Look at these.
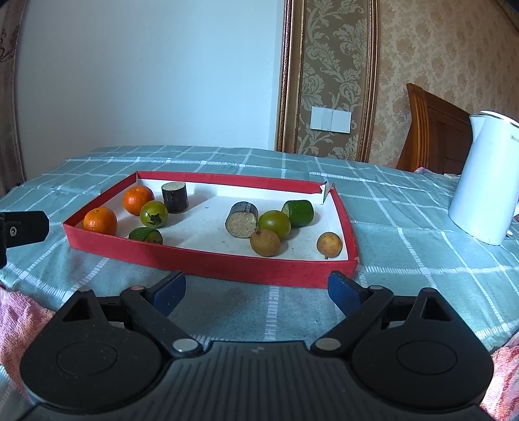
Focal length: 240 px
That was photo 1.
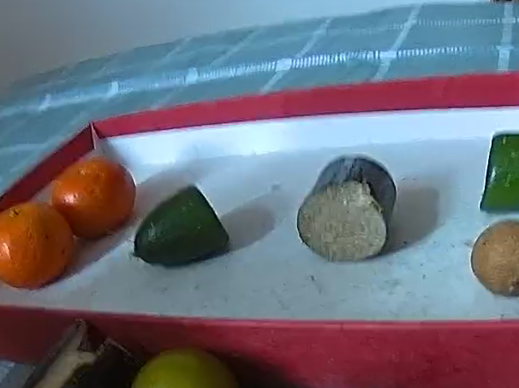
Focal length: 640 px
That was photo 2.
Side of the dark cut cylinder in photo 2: right.
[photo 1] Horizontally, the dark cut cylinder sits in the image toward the left.
